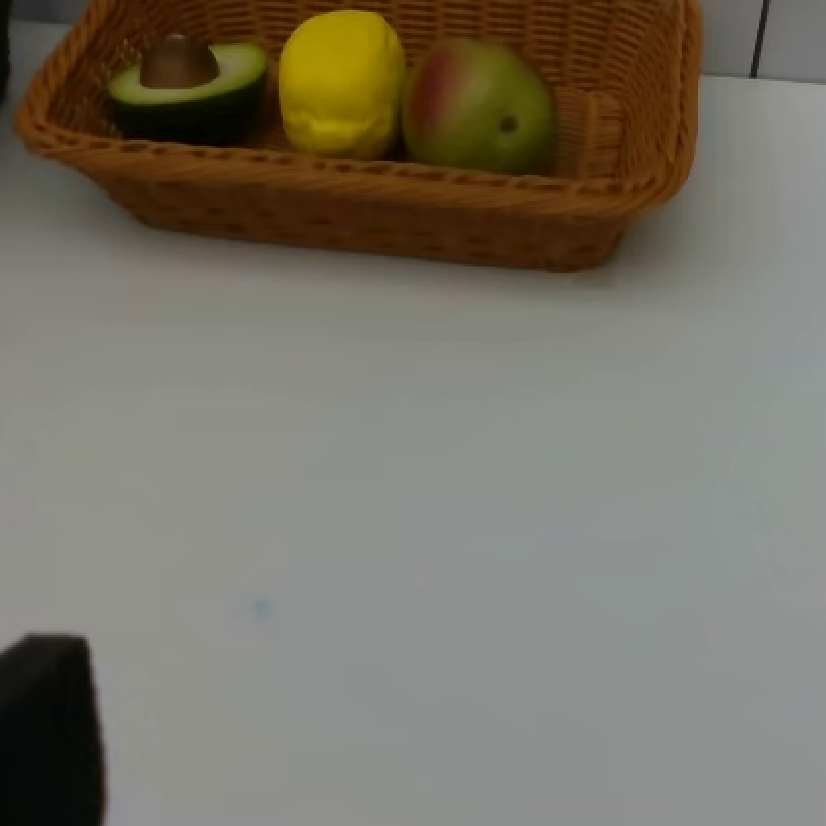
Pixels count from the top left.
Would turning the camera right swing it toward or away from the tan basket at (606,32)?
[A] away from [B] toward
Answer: B
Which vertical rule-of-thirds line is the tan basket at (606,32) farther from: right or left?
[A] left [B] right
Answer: A
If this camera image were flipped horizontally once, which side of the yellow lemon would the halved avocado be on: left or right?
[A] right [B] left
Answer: A
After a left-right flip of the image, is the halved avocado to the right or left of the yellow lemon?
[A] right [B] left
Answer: A
